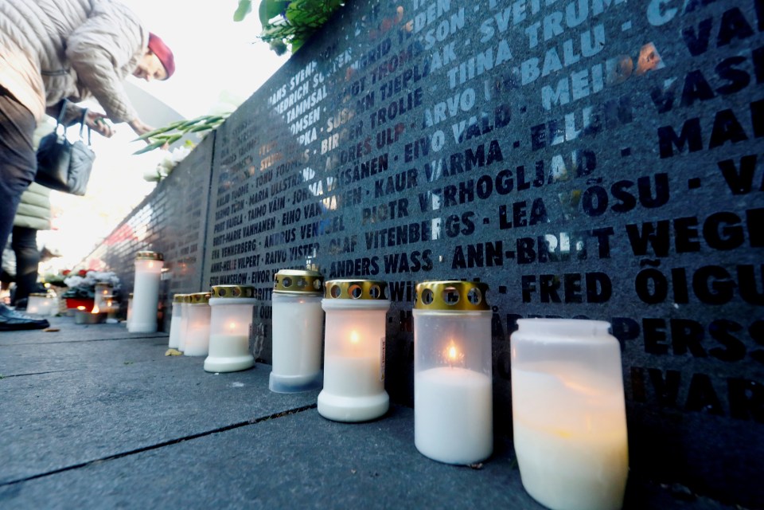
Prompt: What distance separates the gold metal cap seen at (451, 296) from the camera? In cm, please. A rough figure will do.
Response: ~43cm

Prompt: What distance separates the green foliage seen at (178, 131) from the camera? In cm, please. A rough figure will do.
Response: ~132cm

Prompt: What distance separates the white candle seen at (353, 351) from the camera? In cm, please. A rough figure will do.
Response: ~51cm

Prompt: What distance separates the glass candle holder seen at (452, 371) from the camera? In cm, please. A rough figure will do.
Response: ~44cm

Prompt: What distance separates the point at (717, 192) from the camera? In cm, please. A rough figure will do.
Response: ~39cm

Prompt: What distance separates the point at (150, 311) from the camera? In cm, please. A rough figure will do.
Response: ~126cm

